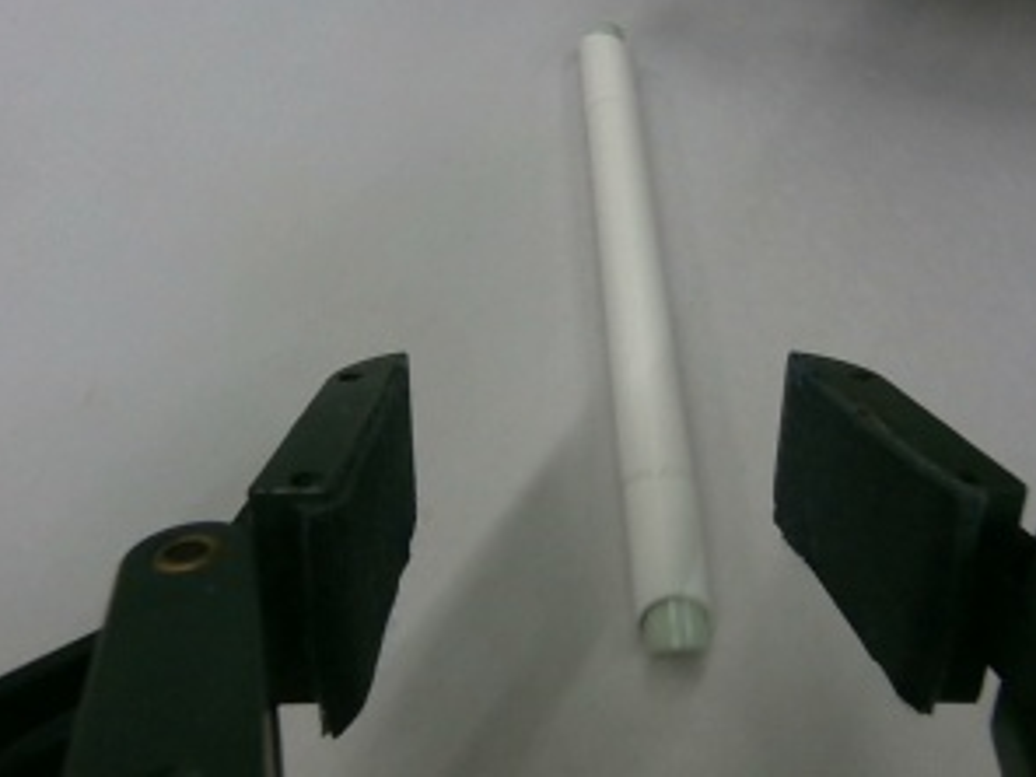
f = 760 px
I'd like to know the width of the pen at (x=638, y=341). 13 millimetres
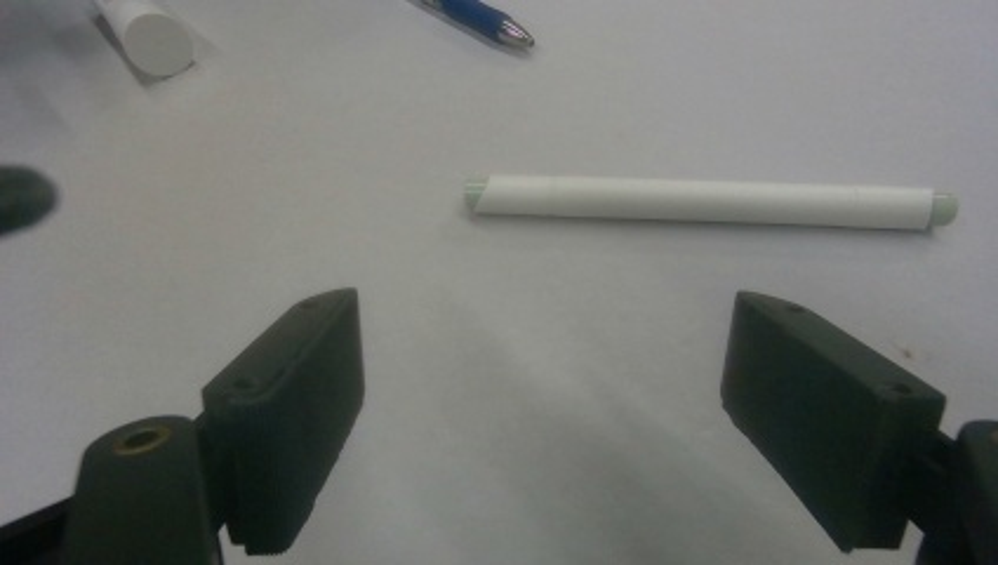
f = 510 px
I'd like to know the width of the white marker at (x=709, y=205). 12 millimetres
